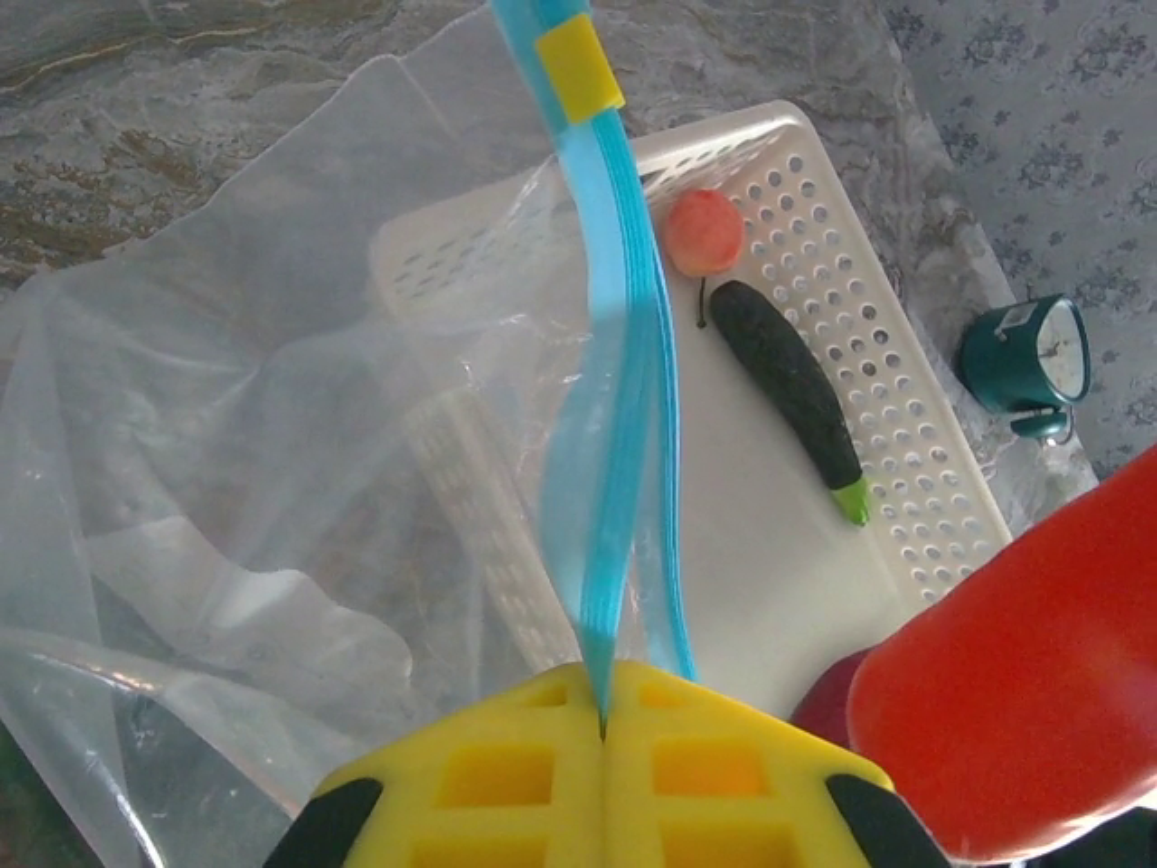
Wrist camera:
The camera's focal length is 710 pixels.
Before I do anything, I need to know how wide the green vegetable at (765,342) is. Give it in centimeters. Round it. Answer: I'd say 3cm.
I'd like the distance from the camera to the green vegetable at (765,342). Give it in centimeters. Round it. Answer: Close to 39cm.
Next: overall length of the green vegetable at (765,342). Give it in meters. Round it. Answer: Best guess, 0.15m.
